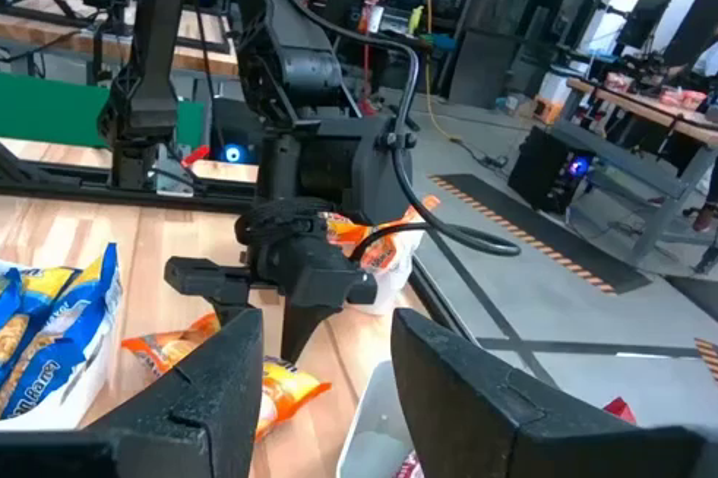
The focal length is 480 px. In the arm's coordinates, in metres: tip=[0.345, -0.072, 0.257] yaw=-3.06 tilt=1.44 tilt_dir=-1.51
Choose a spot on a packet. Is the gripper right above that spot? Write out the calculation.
Packet: at (48, 360)
Spot straight below the gripper: below the image
Offset right in the image ~ -0.125 m
Offset up in the image ~ 0.125 m
Image right, in the arm's axes = (cos(yaw), sin(yaw)) = (cos(-3.06), sin(-3.06)) = (-0.997, -0.082)
Image up, in the arm's axes = (-sin(yaw), cos(yaw)) = (0.082, -0.997)
Move = offset right * image right + offset up * image up = -0.125 * (-0.997, -0.082) + 0.125 * (0.082, -0.997) = (0.135, -0.114) m
New position = tip + move = (0.345, -0.072) + (0.135, -0.114) = (0.480, -0.186) m
Distance to move = sqrt(0.135**2 + (-0.114)**2) = 0.177 m
Lined up (within 0.02 m)? 0.177 >= 0.02, so no
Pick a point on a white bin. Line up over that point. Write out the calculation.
White bin: at (376, 448)
Spot straight below the gripper: below the image
Offset right in the image ~ 0.110 m
Offset up in the image ~ 0.189 m
Image right, in the arm's axes = (cos(yaw), sin(yaw)) = (cos(-3.06), sin(-3.06)) = (-0.997, -0.082)
Image up, in the arm's axes = (-sin(yaw), cos(yaw)) = (0.082, -0.997)
Move = offset right * image right + offset up * image up = 0.110 * (-0.997, -0.082) + 0.189 * (0.082, -0.997) = (-0.094, -0.197) m
New position = tip + move = (0.345, -0.072) + (-0.094, -0.197) = (0.251, -0.269) m
Distance to move = sqrt((-0.094)**2 + (-0.197)**2) = 0.218 m
Lined up before the move (within 0.02 m)? 0.218 >= 0.02, so no
